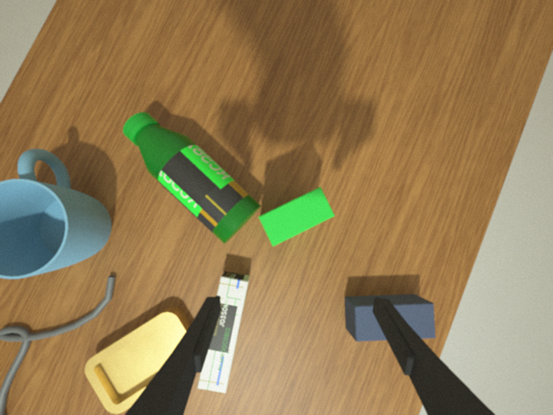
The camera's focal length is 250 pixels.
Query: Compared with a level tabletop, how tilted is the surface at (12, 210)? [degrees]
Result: ~87°.
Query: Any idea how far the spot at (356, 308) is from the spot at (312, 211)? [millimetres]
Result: ~112 millimetres.
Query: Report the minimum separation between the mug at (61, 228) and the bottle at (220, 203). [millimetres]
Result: ~58 millimetres.
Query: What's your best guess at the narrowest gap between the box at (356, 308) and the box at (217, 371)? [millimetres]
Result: ~101 millimetres.
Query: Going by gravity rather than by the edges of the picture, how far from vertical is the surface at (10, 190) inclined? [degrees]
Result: ~1°.
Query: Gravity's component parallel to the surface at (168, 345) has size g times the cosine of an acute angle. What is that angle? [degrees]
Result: ~90°.
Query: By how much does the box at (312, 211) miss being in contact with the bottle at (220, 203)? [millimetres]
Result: ~7 millimetres.
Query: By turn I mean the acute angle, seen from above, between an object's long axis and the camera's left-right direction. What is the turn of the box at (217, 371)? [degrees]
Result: ~79°.
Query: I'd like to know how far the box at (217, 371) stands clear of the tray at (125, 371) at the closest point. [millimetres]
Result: ~7 millimetres.
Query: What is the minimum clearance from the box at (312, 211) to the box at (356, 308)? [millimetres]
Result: ~87 millimetres.
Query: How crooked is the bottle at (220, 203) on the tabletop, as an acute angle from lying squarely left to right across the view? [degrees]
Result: ~43°.
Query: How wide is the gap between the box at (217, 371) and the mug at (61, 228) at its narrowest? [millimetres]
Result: ~117 millimetres.
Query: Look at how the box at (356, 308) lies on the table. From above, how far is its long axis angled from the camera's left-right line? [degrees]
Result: ~1°.
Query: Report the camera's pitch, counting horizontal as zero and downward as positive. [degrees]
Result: ~85°.
